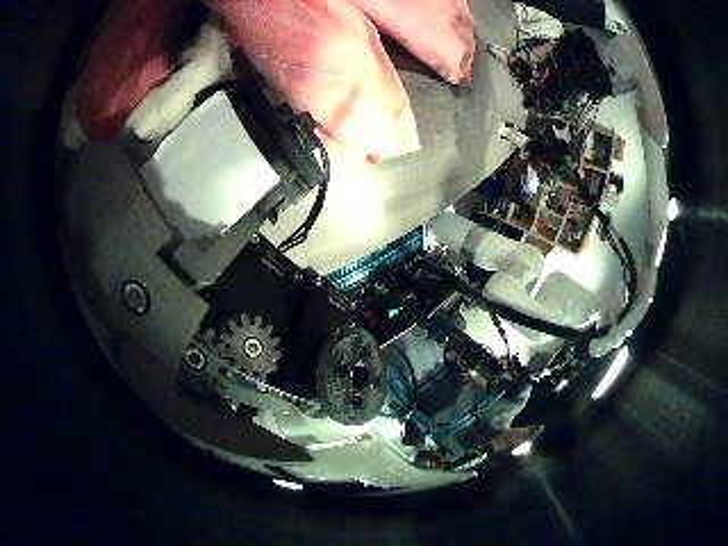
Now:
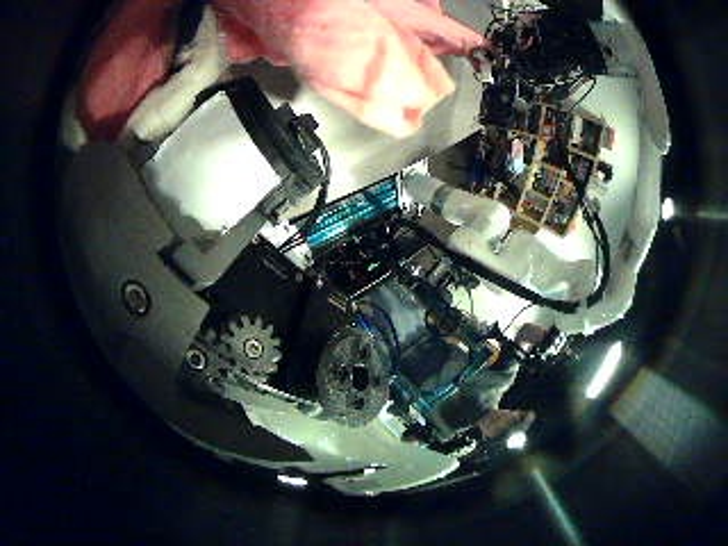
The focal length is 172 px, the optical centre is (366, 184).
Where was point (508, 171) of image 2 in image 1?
[523, 192]
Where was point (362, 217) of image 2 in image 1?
[385, 262]
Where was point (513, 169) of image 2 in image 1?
[528, 190]
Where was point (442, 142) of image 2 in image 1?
[474, 180]
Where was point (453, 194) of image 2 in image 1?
[487, 238]
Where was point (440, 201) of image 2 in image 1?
[472, 246]
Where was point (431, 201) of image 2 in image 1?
[461, 245]
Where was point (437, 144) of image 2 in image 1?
[469, 183]
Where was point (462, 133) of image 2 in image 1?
[492, 166]
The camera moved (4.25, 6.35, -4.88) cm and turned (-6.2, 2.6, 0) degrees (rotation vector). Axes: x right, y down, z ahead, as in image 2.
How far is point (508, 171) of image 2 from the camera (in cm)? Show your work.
Same point in image 1: (523, 192)
Lens distortion: too large to triangulate
Estimated depth ≈ 131.6 cm
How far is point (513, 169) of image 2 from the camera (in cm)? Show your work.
Same point in image 1: (528, 190)
Lens distortion: too large to triangulate
Estimated depth ≈ 132.1 cm
